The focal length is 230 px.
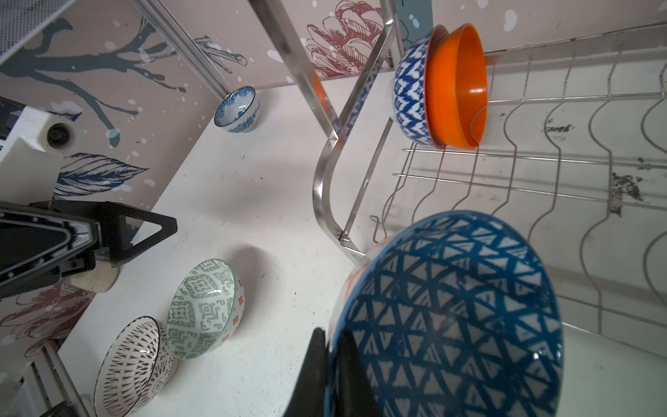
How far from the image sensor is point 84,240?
0.521 feet

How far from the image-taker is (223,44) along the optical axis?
2.039 ft

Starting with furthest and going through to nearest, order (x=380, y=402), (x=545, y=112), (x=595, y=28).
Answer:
(x=595, y=28) → (x=545, y=112) → (x=380, y=402)

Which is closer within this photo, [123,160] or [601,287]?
[601,287]

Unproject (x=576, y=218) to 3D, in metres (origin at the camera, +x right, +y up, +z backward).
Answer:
(0.250, -0.012, -0.239)

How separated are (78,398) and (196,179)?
1.390ft

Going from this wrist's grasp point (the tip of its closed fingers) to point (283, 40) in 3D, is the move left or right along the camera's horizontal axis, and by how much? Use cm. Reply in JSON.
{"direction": "left", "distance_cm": 3.0}

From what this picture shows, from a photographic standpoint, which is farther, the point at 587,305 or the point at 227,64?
the point at 227,64

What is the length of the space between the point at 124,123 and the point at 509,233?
0.791 metres

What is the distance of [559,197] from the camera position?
0.830ft

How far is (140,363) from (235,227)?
9.19 inches

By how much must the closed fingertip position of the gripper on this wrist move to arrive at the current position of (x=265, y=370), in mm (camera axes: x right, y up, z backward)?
(-84, -146, -203)

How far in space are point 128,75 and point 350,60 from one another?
1.786ft

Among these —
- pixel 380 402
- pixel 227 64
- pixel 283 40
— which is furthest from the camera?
pixel 227 64

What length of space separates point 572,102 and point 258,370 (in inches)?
20.08

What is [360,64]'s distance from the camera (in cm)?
52.6

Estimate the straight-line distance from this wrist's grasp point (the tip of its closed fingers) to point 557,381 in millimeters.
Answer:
106

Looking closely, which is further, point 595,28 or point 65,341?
point 65,341

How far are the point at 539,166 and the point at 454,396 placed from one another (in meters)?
0.275

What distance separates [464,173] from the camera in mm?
307

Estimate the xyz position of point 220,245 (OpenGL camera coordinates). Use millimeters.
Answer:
(-207, -70, -434)

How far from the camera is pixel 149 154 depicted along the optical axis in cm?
63.4

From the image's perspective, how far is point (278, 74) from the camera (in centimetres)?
63.9

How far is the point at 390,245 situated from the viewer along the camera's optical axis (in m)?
0.094

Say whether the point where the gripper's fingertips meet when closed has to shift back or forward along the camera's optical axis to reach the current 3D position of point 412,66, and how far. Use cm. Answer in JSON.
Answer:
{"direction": "forward", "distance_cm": 12.9}

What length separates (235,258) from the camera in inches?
15.94

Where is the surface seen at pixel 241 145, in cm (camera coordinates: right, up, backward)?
(-21.9, 13.3, -56.1)
